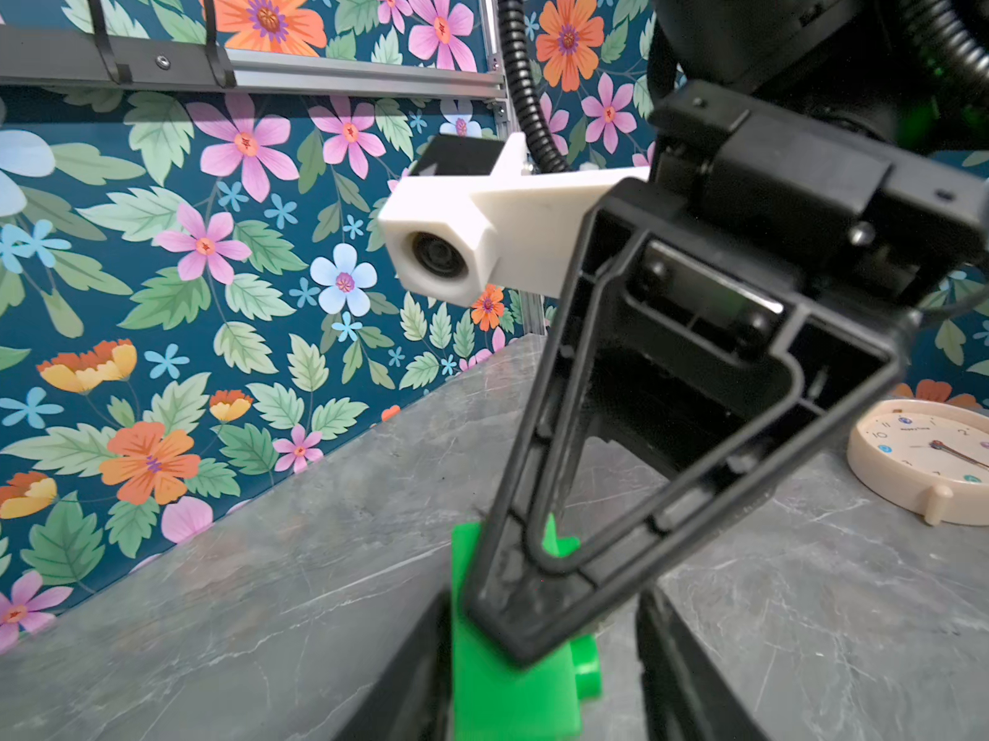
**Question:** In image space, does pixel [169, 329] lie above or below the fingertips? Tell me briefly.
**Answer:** In the picture, pixel [169, 329] is above the fingertips.

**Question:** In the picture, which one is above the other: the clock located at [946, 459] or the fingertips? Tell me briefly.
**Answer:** In the picture, the clock located at [946, 459] is above the fingertips.

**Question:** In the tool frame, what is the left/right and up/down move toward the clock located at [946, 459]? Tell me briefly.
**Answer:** You'd move 342 mm right and 139 mm down.

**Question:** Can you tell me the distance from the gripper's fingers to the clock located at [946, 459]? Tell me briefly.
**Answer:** Approximately 434 mm.

